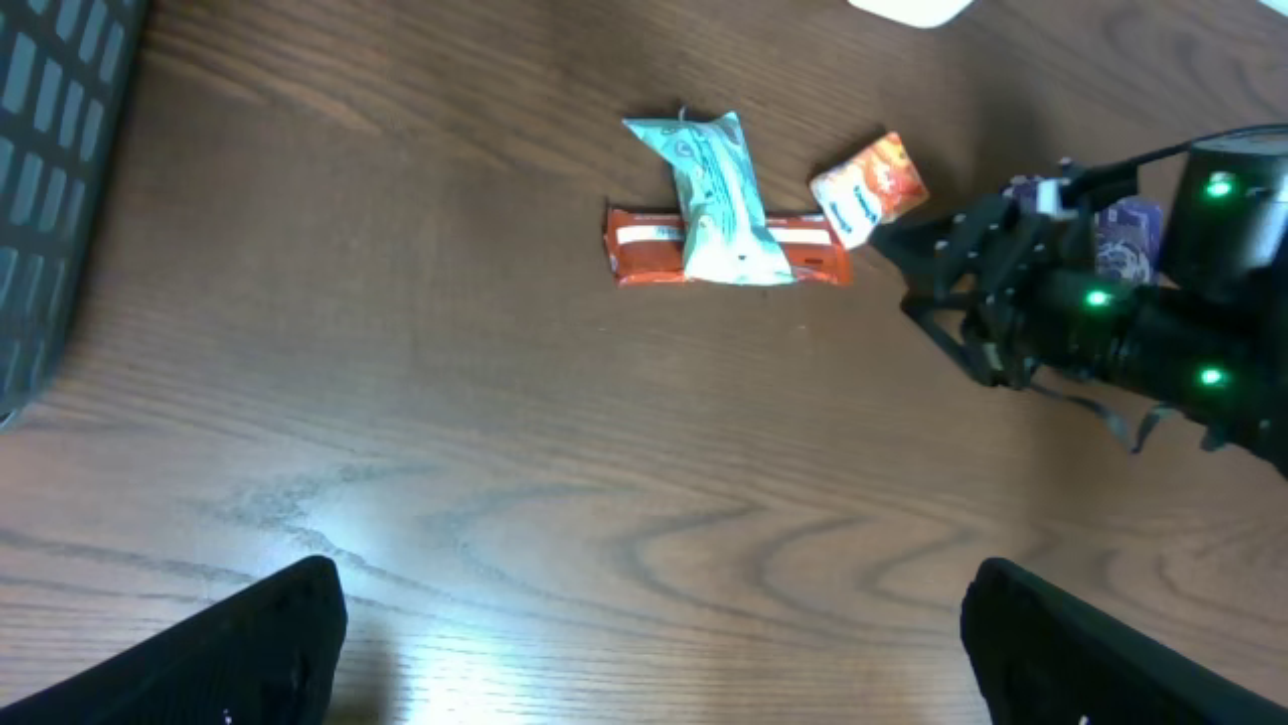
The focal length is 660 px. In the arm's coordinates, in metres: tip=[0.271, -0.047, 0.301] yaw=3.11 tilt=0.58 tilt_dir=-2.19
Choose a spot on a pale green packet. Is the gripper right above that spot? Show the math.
Pale green packet: at (735, 254)
Going straight down, the gripper lands at: (467, 427)
Gap right in the image ≈ 0.143 m
Gap up in the image ≈ 0.102 m
Image right, in the arm's axes = (cos(yaw), sin(yaw)) = (cos(3.11), sin(3.11)) = (-1.000, 0.032)
Image up, in the arm's axes = (-sin(yaw), cos(yaw)) = (-0.032, -1.000)
Move = gap right · image right + gap up · image up = 0.143 · (-1.000, 0.032) + 0.102 · (-0.032, -1.000) = (-0.146, -0.097) m
Goal = tip + move = (0.271, -0.047) + (-0.146, -0.097) = (0.125, -0.144) m
Length of the move = √((-0.146)² + (-0.097)²) = 0.175 m
Lined up (within 0.02 m)? 0.175 ≥ 0.02, so no
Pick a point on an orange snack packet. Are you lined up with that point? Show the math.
Orange snack packet: at (640, 234)
Going straight down, the gripper lands at: (467, 427)
Gap right in the image ≈ 0.099 m
Gap up in the image ≈ 0.118 m
Image right, in the arm's axes = (cos(yaw), sin(yaw)) = (cos(3.11), sin(3.11)) = (-1.000, 0.032)
Image up, in the arm's axes = (-sin(yaw), cos(yaw)) = (-0.032, -1.000)
Move = gap right · image right + gap up · image up = 0.099 · (-1.000, 0.032) + 0.118 · (-0.032, -1.000) = (-0.103, -0.115) m
Goal = tip + move = (0.271, -0.047) + (-0.103, -0.115) = (0.168, -0.162) m
Length of the move = √((-0.103)² + (-0.115)²) = 0.154 m
Lined up (within 0.02 m)? 0.154 ≥ 0.02, so no
